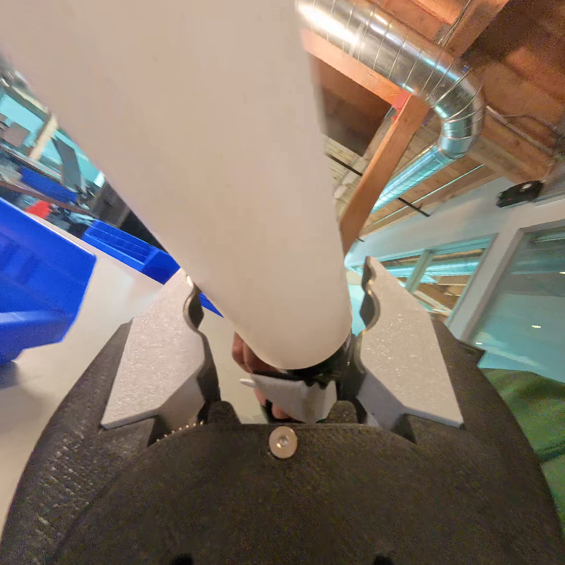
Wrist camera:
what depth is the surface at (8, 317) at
0.16 m
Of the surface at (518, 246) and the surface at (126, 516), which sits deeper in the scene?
the surface at (518, 246)
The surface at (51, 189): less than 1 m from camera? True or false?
false
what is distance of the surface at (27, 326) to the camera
0.17 m
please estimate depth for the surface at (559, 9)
1.52 m
